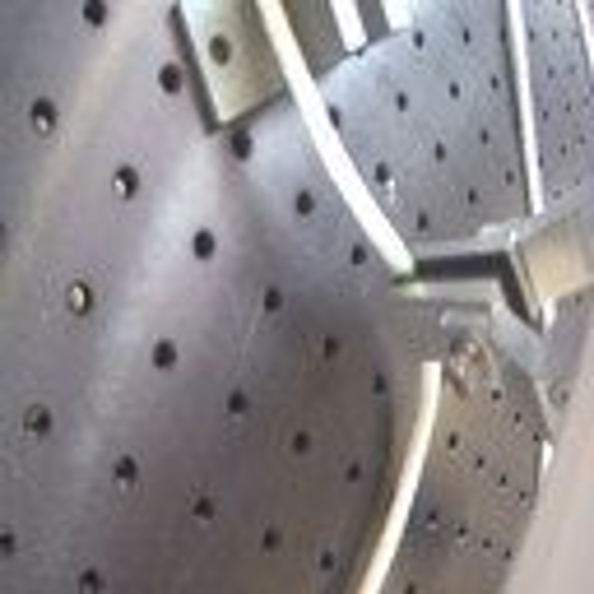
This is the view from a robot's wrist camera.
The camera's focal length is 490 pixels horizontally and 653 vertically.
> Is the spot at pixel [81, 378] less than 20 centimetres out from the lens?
yes
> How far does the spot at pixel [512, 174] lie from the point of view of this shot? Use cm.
Approximately 22.1 centimetres.
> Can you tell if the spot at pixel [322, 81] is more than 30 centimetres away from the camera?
no
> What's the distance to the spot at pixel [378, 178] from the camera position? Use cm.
The spot at pixel [378, 178] sits about 17.0 centimetres away.
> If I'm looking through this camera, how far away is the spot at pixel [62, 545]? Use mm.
About 107 millimetres from the camera.
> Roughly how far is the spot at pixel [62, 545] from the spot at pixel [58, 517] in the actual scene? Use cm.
Around 0.6 centimetres, point to point.
